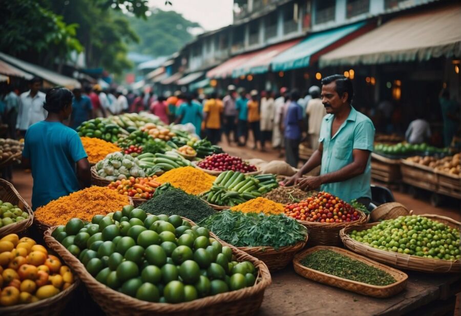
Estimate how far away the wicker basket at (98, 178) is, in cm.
527.7
